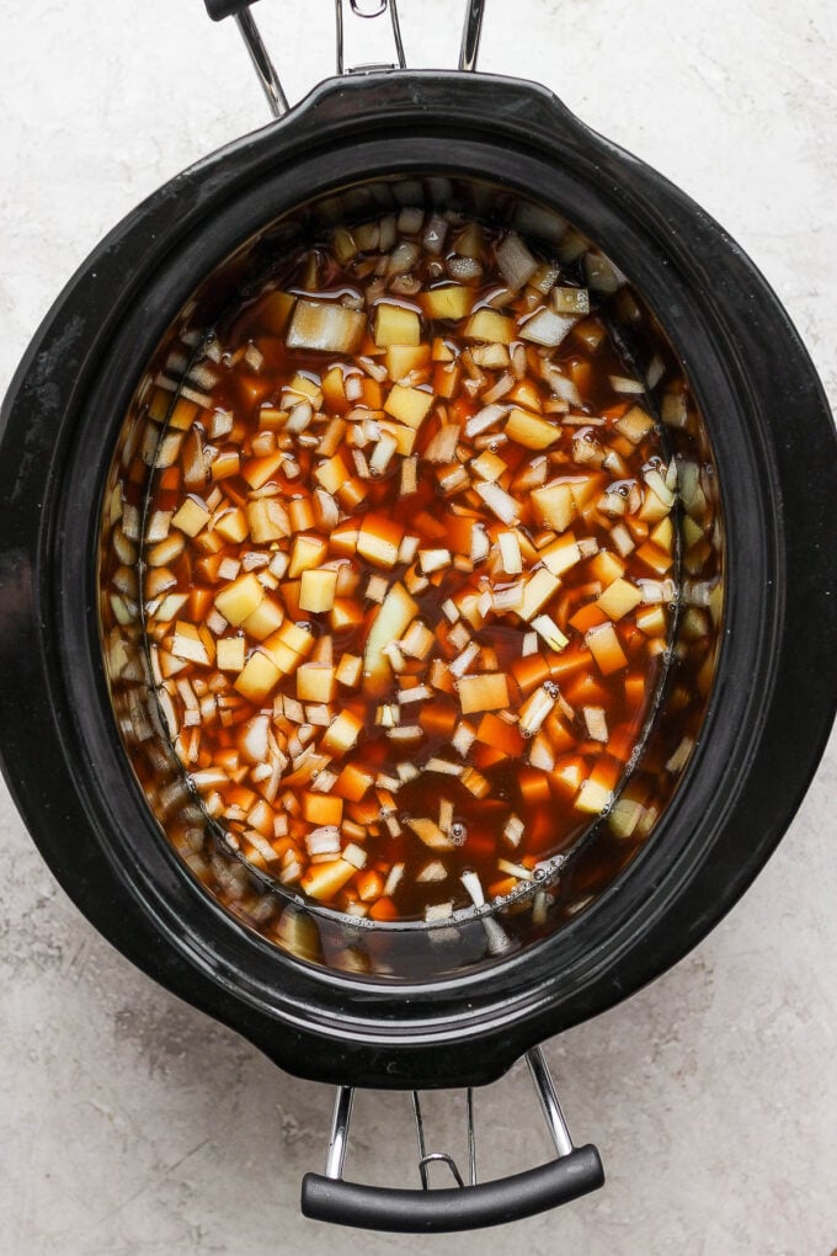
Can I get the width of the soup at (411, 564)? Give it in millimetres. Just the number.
217
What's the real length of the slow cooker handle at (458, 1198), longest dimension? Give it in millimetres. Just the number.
105
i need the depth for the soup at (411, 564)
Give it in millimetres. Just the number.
634
